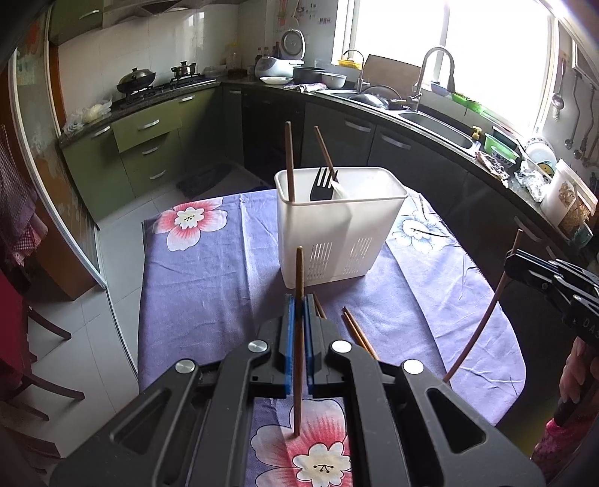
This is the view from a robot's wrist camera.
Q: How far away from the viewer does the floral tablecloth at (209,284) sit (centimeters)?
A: 32
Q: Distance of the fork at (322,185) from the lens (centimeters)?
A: 27
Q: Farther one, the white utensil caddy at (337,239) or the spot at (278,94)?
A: spot at (278,94)
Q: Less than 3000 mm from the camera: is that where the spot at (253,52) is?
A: Yes
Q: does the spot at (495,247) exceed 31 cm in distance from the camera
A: Yes
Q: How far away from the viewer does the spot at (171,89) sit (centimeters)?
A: 120
